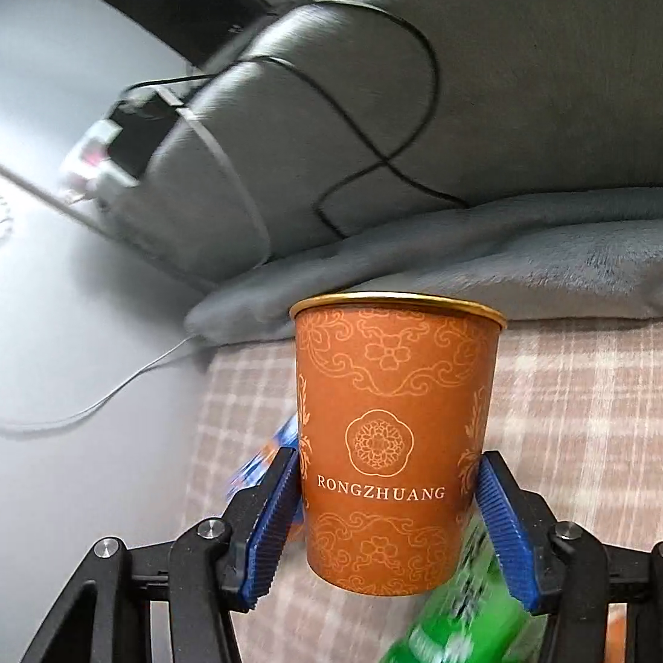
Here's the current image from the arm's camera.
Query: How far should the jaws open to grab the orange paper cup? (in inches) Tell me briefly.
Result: The orange paper cup measures 2.1 inches across.
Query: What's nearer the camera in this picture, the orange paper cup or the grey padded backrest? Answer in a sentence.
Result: In the comparison between the orange paper cup and the grey padded backrest, the closer to the camera is the orange paper cup.
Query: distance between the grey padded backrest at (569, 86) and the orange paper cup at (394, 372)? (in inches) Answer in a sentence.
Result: The 3D distance between the grey padded backrest at (569, 86) and the orange paper cup at (394, 372) comes to 5.8 inches.
